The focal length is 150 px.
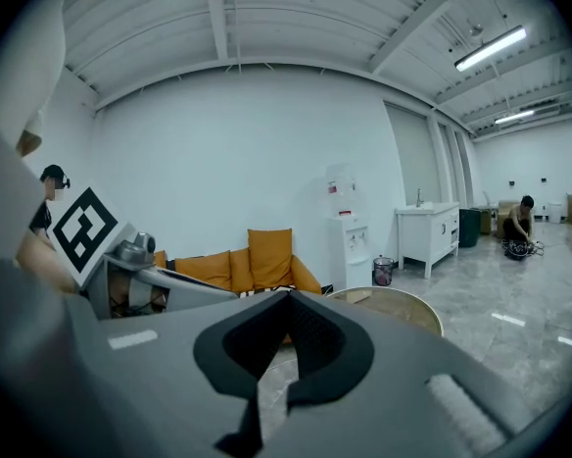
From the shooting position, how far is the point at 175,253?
4.034 ft

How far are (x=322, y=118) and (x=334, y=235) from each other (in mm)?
1282

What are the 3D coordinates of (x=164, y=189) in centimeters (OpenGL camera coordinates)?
(-117.3, 35.8, -115.8)

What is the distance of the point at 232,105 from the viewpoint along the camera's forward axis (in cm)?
118.7

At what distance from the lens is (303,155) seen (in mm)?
1354

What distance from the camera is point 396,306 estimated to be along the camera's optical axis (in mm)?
661

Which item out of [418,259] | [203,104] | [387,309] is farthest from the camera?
[418,259]

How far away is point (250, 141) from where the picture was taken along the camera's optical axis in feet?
4.130

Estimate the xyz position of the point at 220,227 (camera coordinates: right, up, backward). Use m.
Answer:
(-0.593, 0.013, -1.286)

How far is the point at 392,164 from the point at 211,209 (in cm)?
217.1

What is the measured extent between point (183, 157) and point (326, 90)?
1.790m

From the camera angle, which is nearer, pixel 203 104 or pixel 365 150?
pixel 203 104

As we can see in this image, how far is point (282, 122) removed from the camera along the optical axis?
4.229 ft

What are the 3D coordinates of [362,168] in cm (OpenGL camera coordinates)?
(87.2, 68.0, -147.4)

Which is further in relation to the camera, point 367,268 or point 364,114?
point 364,114

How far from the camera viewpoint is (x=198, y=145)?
3.860 ft

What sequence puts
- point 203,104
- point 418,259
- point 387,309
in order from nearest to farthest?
point 387,309, point 203,104, point 418,259

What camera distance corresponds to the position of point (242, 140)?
1245 mm

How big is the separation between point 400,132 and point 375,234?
171.1 centimetres

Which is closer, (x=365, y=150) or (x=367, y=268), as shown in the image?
(x=367, y=268)

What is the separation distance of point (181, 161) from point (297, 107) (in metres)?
1.315

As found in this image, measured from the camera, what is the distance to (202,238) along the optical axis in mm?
1264

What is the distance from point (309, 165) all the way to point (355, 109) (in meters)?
1.052
